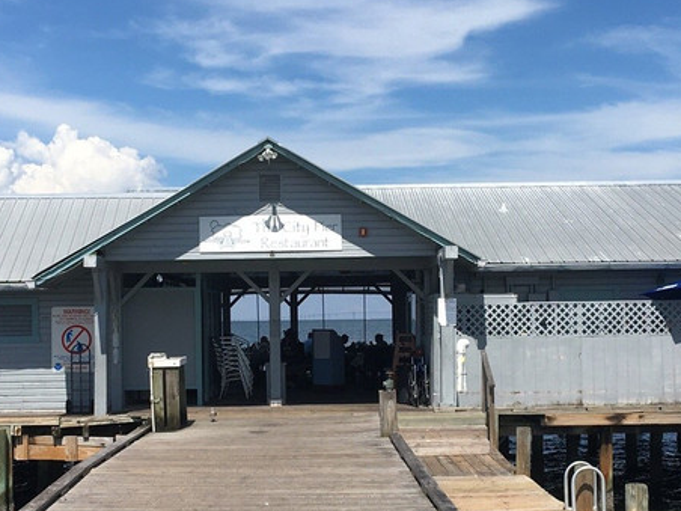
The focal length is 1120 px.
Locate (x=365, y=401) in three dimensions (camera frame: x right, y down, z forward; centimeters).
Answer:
(49, 291, 2197)

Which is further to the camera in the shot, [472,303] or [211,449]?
[472,303]

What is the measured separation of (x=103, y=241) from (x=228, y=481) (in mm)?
7706

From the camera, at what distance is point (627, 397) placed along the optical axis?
19.0m

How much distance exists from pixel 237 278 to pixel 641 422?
11.0 meters

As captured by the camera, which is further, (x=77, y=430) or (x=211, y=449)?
(x=77, y=430)

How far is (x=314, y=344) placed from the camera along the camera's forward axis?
27144mm

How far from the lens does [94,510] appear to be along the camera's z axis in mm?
11166

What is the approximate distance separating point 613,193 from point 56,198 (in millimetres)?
13196

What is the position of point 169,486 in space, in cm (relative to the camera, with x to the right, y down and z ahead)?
(-192, 260, 1245)

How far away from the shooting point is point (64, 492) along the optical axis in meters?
12.1

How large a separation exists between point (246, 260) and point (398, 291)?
793 centimetres

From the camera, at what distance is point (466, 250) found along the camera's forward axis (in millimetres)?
20018

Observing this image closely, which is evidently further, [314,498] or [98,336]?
[98,336]

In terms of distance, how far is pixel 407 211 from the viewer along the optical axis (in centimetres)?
2585

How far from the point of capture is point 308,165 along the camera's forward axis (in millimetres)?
19527

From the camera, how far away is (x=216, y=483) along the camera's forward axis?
1261cm

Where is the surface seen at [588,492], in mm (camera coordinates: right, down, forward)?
(3366, 3214, 14879)

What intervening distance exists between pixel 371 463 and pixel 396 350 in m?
8.04

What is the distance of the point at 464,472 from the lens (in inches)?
540

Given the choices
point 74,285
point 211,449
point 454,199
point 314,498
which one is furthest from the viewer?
point 454,199

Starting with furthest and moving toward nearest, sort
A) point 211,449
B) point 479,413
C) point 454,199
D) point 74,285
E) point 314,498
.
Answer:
point 454,199 > point 74,285 > point 479,413 > point 211,449 > point 314,498

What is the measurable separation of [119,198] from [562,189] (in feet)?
34.8
